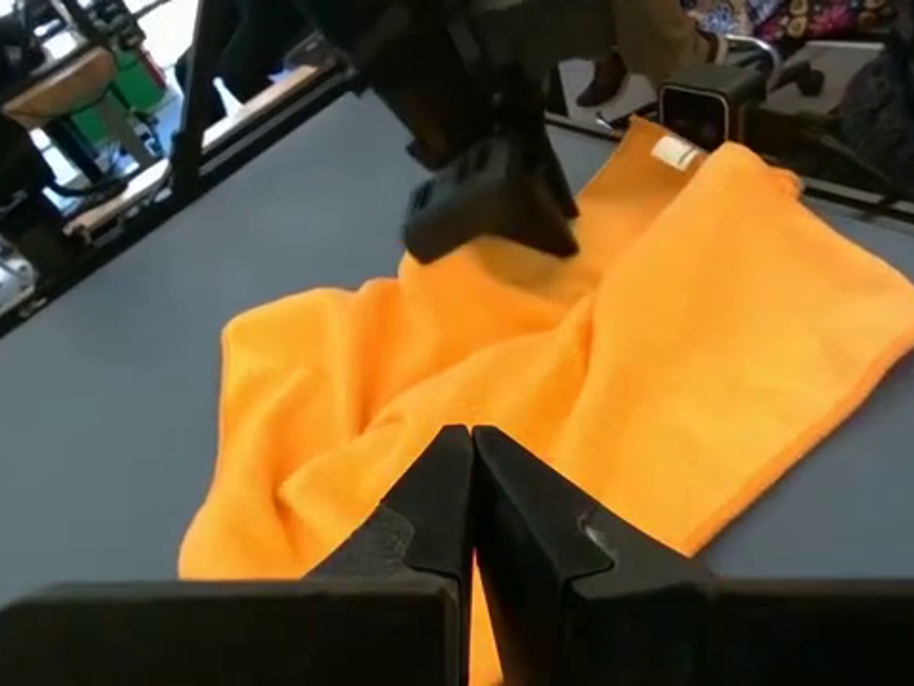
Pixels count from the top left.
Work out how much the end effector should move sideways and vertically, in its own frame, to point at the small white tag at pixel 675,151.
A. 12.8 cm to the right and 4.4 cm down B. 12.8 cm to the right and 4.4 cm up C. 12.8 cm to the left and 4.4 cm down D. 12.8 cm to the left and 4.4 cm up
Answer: B. 12.8 cm to the right and 4.4 cm up
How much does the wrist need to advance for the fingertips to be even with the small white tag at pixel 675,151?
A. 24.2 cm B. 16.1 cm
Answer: A. 24.2 cm
